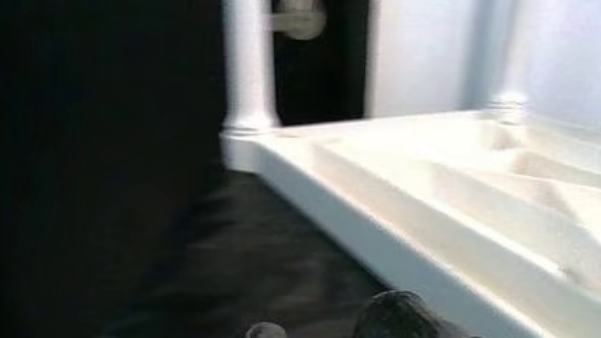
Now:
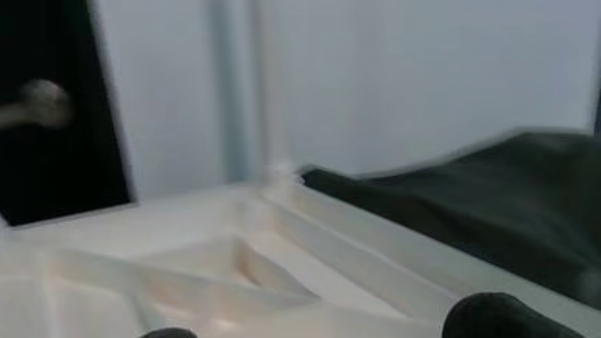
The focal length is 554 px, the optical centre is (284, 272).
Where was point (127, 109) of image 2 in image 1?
[384, 27]
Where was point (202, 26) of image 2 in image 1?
out of view
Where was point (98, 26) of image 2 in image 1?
out of view
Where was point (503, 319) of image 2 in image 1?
on the gripper
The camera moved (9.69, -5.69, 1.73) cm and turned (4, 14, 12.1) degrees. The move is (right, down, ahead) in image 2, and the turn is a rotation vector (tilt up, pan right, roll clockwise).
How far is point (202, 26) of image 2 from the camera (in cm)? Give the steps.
Same point in image 1: out of view, so can't triangulate
Estimated depth ≈ 72.9 cm
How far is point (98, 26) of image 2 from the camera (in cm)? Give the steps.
Same point in image 1: out of view, so can't triangulate
Estimated depth ≈ 69.4 cm
